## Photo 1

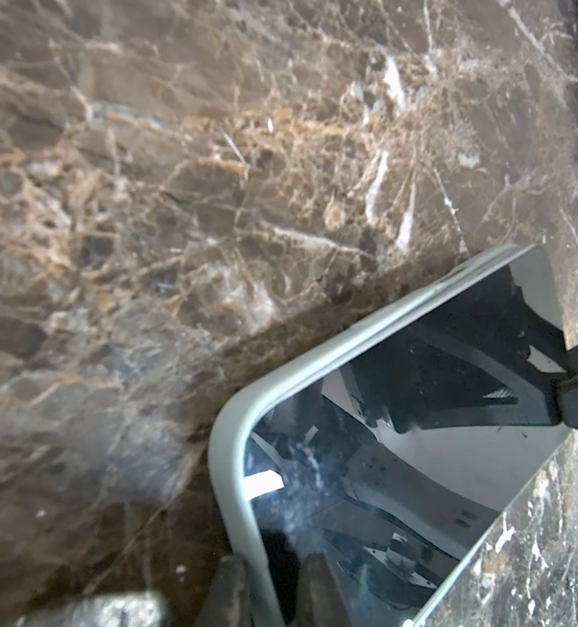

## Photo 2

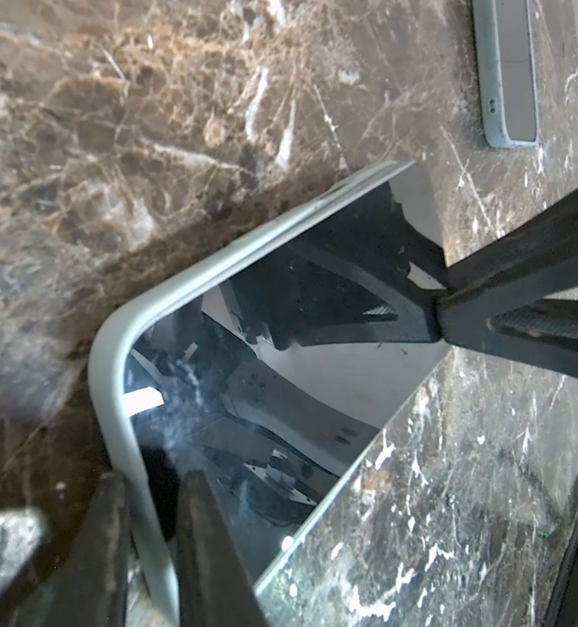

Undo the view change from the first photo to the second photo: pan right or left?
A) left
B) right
A)

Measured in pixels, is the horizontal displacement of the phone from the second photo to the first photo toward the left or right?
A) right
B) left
A)

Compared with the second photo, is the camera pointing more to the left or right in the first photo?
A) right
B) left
B)

